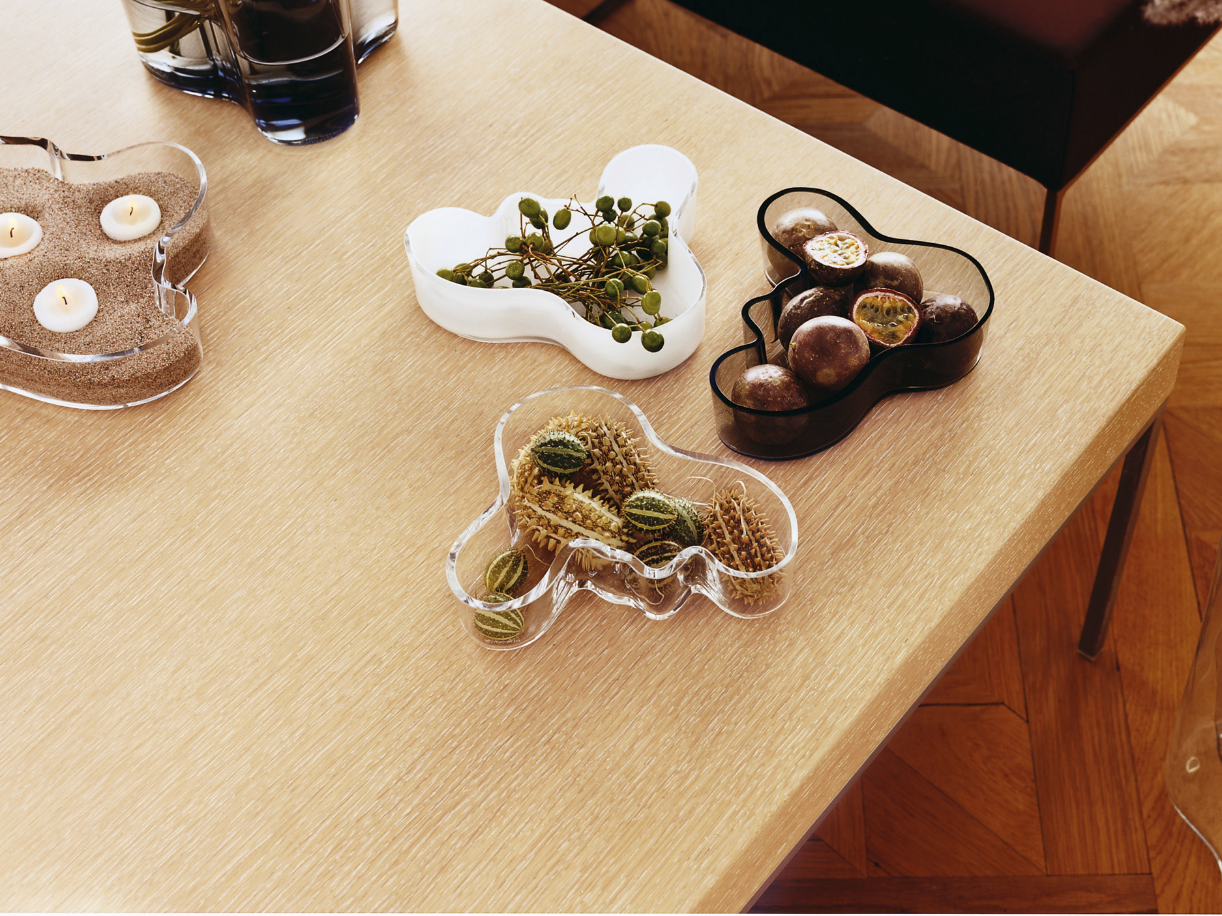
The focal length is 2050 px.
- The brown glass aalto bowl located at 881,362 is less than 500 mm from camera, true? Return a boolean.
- false
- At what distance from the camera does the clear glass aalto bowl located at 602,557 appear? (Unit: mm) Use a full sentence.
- From the viewpoint of this photo, the clear glass aalto bowl located at 602,557 is 1050 mm away.
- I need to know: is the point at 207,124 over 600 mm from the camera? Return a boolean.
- true
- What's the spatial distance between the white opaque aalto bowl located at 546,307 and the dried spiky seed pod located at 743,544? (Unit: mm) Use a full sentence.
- In the real scene, the white opaque aalto bowl located at 546,307 and the dried spiky seed pod located at 743,544 are separated by 195 mm, point to point.
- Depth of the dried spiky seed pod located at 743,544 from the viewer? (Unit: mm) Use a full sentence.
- From where the picture was taken, the dried spiky seed pod located at 743,544 is about 1052 mm away.
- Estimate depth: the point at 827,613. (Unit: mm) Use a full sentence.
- From the lens, the point at 827,613 is about 1066 mm away.
